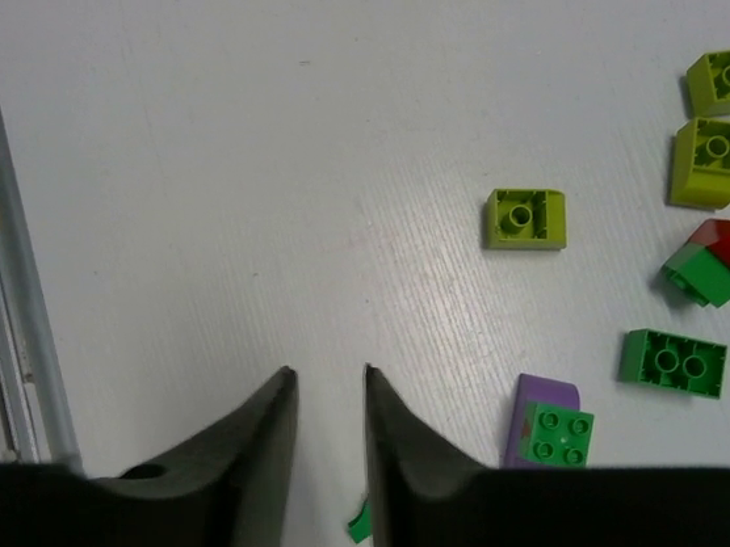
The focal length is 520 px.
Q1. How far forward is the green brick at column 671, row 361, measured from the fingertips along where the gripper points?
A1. Around 8.8 centimetres.

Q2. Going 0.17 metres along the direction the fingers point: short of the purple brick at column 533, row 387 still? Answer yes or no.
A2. No.

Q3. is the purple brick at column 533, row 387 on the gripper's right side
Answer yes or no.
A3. Yes.

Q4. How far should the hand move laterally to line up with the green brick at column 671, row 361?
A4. Right by 19.0 centimetres.

